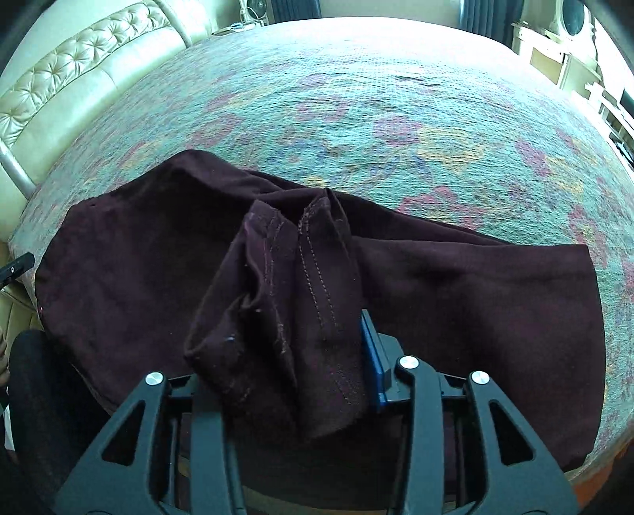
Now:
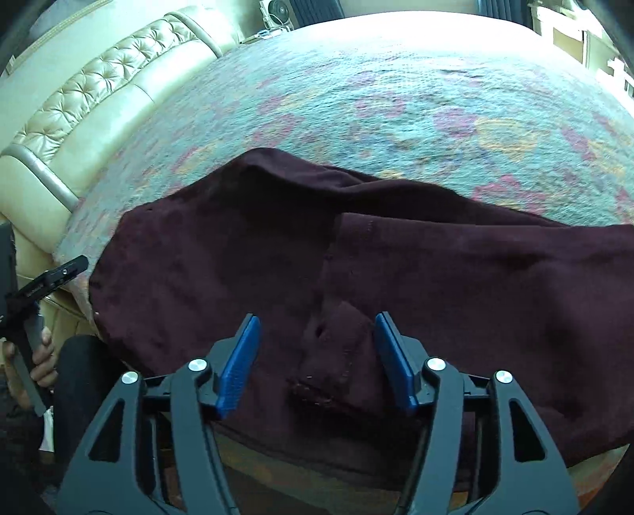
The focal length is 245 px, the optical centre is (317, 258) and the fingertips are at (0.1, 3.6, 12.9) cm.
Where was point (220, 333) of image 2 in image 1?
[143, 336]
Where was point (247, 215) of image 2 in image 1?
[171, 219]
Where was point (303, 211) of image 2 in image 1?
[219, 218]
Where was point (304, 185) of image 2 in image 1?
[223, 190]
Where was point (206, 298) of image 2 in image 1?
[133, 300]
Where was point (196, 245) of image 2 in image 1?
[126, 246]
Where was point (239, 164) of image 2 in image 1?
[171, 165]
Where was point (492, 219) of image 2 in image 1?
[416, 234]
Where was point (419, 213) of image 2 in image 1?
[339, 224]
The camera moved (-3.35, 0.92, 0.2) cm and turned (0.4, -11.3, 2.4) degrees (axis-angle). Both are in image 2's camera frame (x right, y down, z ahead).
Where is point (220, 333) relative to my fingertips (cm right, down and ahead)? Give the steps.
Match in image 1: (143, 336)
Lens distortion: too large to triangulate
Depth ≈ 17.5 cm
Right of the camera ≈ -7.6 cm
Down from the camera ≈ 5.8 cm
From the fingertips = (right, down, depth) - fingertips = (-7.6, 5.8, 17.5) - (0.1, 3.6, 12.9) = (-7.7, 2.2, 4.6) cm
Would the fingertips close on that exact spot? no
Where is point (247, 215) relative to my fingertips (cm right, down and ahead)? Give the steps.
Match in image 1: (171, 219)
Lens distortion: too large to triangulate
Depth ≈ 21.9 cm
Right of the camera ≈ -6.5 cm
Down from the camera ≈ -4.0 cm
From the fingertips = (right, down, depth) - fingertips = (-6.5, -4.0, 21.9) - (0.1, 3.6, 12.9) = (-6.6, -7.6, 9.0) cm
Would the fingertips close on that exact spot? no
